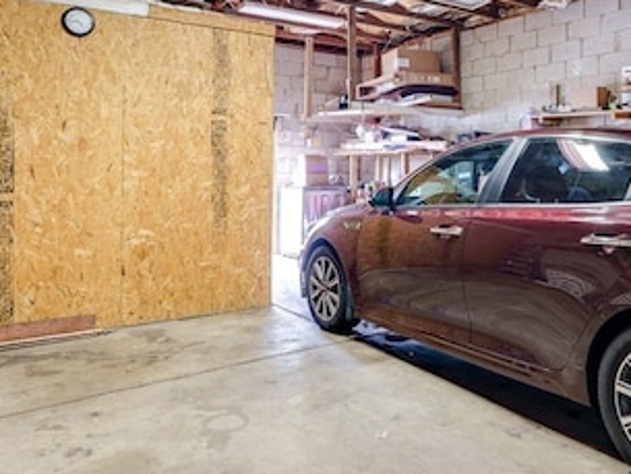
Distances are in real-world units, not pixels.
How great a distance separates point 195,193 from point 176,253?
0.46 meters

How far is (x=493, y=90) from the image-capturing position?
6.27 metres

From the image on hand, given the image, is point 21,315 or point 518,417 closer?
point 518,417

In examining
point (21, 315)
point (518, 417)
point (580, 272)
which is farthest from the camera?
point (21, 315)

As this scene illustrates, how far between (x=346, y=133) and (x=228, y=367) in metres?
5.66

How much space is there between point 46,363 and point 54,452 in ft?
4.06

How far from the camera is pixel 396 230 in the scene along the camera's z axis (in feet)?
10.4

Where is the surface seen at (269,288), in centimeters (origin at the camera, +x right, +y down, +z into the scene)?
(-33, 40, 474)

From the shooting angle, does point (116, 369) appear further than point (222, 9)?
No

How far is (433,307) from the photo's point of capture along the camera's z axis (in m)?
2.86

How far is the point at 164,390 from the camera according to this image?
308 cm

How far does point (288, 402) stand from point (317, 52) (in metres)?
6.38

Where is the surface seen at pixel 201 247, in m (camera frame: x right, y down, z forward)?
(-0.82, 0.05, 4.49)

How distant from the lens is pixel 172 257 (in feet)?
14.5

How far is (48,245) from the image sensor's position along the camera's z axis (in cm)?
405

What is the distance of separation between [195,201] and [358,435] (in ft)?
8.26

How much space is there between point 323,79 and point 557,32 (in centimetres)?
376

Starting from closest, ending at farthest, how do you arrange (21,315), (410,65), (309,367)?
(309,367) < (21,315) < (410,65)

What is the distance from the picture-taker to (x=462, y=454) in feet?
7.26

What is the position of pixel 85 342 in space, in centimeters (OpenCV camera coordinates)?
(-143, 64, 401)

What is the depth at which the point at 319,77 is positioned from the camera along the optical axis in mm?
8208

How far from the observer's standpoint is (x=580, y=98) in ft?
17.1

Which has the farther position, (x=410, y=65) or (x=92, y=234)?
(x=410, y=65)
